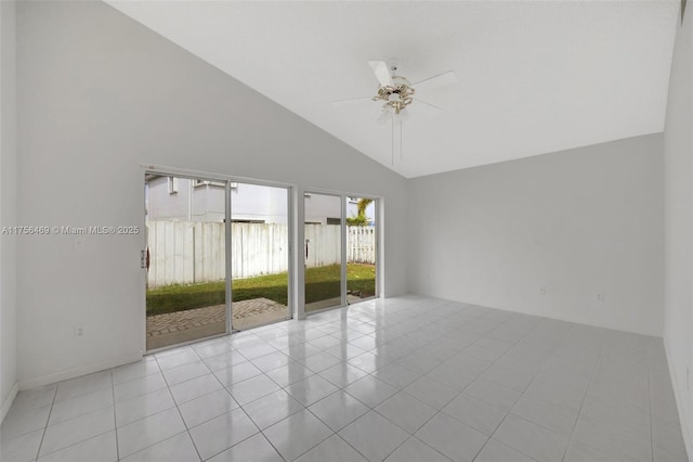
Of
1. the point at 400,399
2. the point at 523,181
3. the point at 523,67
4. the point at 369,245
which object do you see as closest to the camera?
the point at 400,399

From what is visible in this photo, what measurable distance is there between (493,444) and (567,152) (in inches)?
167

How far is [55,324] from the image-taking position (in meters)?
2.60

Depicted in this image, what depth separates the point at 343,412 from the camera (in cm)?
212

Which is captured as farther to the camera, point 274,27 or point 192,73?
point 192,73

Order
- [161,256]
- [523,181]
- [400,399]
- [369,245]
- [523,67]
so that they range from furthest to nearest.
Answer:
[369,245], [523,181], [161,256], [523,67], [400,399]

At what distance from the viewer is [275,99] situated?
400cm

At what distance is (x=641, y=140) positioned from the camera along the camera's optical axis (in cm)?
368

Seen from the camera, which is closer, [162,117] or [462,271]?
[162,117]

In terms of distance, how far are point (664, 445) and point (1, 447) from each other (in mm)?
4239

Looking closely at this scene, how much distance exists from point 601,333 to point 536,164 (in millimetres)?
2581

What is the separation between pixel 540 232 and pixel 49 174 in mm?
6160

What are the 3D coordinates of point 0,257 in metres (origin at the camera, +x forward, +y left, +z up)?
(2.13, 2.65, -0.20)

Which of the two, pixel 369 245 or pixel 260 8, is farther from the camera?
pixel 369 245

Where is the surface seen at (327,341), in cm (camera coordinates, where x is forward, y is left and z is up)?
(353, 24, -139)

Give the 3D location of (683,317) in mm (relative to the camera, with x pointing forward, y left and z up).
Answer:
(2029, -2457, -627)

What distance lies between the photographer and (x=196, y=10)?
2.71m

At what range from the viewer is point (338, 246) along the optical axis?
512 cm

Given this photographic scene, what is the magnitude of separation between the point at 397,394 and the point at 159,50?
4.30 meters

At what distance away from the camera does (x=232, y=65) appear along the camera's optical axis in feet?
11.3

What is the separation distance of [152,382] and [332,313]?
2623 millimetres

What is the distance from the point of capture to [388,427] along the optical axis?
6.41 ft

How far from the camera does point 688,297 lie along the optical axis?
187 cm
